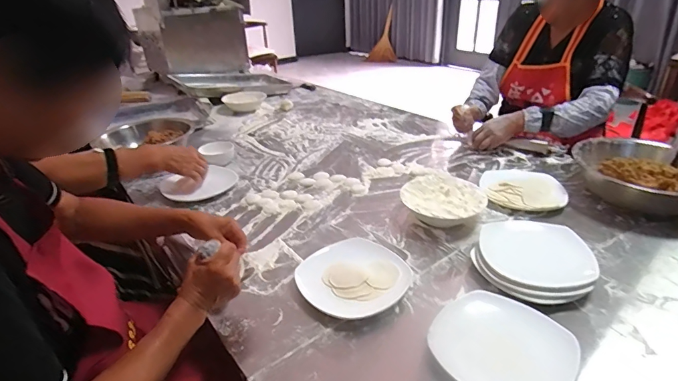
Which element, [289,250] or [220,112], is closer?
[289,250]

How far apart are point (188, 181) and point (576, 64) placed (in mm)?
1085

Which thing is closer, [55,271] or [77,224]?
[55,271]

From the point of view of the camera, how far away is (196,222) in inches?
28.46

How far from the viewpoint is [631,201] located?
2.697 feet

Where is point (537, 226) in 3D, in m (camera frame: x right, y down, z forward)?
(0.332, 0.061, 0.677)

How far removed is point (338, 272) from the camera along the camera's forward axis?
0.696 metres

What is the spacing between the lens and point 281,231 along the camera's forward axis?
0.841m

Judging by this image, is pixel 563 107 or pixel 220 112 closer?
pixel 563 107

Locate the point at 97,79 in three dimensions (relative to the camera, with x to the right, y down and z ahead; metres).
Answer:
(-0.296, -0.137, 0.497)

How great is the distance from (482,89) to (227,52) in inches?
47.09

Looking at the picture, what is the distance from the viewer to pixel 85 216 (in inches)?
27.58

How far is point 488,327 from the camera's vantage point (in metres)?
0.561

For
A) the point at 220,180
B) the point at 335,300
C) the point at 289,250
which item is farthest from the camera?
the point at 220,180

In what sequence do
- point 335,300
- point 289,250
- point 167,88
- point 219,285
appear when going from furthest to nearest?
point 167,88 → point 289,250 → point 335,300 → point 219,285

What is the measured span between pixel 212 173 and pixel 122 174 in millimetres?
216

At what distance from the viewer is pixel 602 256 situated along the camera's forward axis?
0.725 m

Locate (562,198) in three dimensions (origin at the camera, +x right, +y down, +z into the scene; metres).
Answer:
(0.476, 0.018, 0.863)

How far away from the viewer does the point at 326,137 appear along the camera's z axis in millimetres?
1284

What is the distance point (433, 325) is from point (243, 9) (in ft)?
5.460

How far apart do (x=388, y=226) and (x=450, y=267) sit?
163 mm

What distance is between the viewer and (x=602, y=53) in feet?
3.425

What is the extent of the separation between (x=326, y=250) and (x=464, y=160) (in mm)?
535
